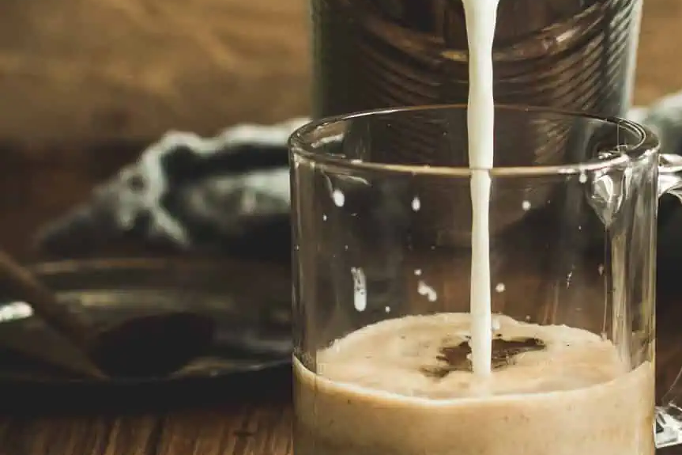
| the glass mug rim at [378, 167] length (centimetres) | 8.4 |
| depth of the glass mug rim at [378, 167] (centimetres) | 54.9 |
| line length the glass coffee mug at [525, 354] to the glass mug rim at [378, 167] (centimetres) | 5.6 |
